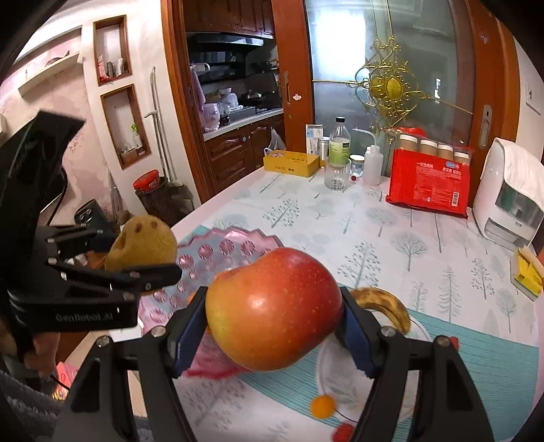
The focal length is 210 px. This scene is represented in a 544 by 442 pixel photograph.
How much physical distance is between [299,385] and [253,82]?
253.8cm

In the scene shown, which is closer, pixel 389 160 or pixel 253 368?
pixel 253 368

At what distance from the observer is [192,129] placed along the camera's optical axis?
1110mm

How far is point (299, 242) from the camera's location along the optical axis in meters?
0.45

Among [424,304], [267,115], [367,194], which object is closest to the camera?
[424,304]

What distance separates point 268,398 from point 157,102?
1610 millimetres

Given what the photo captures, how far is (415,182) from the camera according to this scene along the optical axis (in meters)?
0.46

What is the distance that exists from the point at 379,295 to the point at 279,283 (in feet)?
0.95

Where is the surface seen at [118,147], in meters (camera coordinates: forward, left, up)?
(1.160, 1.173, 0.659)

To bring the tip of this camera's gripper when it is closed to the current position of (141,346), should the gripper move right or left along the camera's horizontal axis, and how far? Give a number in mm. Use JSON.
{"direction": "left", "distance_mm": 50}

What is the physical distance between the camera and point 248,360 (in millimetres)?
73

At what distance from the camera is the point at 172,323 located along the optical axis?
7.4 cm

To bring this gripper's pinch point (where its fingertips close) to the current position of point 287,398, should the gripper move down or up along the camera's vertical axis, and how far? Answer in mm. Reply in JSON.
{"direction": "down", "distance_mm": 189}

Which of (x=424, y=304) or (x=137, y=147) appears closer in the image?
(x=424, y=304)

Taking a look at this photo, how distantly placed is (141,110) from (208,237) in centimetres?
147.0

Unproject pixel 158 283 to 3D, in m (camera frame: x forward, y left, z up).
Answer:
(0.131, 0.082, -0.035)

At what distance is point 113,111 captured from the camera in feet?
3.29

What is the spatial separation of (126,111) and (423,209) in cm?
188.6

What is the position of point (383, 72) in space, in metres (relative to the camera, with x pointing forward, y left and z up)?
(0.462, -0.370, 0.539)

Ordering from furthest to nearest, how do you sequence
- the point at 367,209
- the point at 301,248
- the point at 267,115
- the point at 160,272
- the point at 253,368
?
1. the point at 267,115
2. the point at 367,209
3. the point at 301,248
4. the point at 160,272
5. the point at 253,368

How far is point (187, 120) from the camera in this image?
3.485 feet

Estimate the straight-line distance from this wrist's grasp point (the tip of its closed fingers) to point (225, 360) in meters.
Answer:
0.18

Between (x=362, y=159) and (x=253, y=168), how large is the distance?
1359 mm

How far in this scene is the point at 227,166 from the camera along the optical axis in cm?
158.2

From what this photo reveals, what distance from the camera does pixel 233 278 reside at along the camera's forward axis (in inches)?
3.43

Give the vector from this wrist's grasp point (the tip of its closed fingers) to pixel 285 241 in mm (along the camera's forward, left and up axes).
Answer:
(326, -26, 20)
